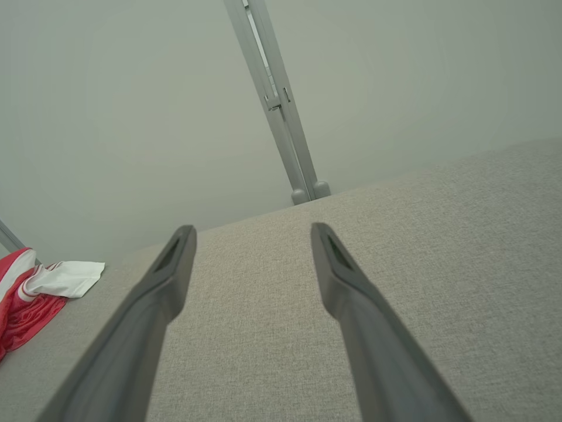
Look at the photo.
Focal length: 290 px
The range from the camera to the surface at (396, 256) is 31.2cm.
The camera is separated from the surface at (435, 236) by 32.0cm.
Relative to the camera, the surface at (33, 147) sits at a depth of 68.7cm.
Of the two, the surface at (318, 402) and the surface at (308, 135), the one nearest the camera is the surface at (318, 402).
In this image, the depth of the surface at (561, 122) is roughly 67.9cm.
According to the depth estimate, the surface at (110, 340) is 6.0cm from the camera.
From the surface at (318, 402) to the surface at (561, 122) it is 81.7cm.
